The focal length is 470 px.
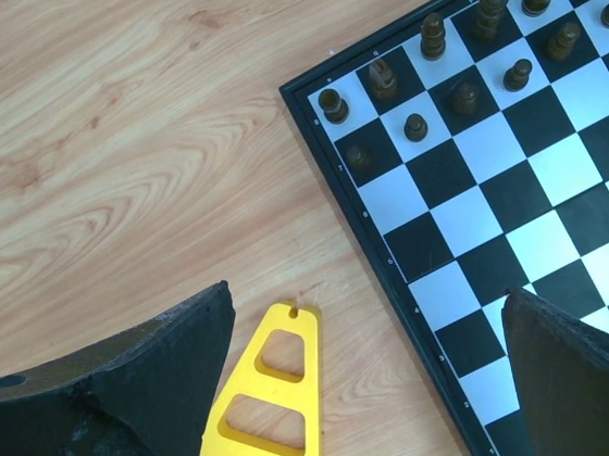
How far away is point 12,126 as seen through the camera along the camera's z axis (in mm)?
398

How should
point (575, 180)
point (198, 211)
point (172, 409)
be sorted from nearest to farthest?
point (172, 409) < point (575, 180) < point (198, 211)

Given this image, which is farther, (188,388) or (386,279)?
(386,279)

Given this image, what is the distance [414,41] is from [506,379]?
0.757 feet

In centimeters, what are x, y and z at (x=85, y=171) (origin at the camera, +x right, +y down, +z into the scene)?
(-16.4, -4.3, 38.4)

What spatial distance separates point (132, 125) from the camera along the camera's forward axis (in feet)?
1.23

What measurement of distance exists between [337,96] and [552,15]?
5.88 inches

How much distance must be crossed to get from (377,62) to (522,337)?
0.20 m

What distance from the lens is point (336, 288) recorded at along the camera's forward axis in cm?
33.8

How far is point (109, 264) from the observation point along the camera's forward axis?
0.38m

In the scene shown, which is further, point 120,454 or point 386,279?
point 386,279

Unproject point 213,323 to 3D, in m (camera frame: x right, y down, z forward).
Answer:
(-0.025, 0.026, 0.134)

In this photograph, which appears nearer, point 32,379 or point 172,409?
point 32,379

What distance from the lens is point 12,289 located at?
398mm

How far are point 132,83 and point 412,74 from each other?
211 millimetres

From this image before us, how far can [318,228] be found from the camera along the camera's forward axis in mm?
341

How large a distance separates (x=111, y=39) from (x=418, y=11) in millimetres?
231

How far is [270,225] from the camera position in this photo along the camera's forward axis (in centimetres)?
35.0

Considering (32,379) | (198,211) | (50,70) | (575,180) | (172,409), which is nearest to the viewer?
(32,379)

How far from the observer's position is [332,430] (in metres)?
0.34

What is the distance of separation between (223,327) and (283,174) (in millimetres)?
215

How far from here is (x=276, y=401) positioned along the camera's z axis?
33.1 cm

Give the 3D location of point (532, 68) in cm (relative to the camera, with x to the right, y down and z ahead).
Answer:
(14.6, -10.3, 28.7)
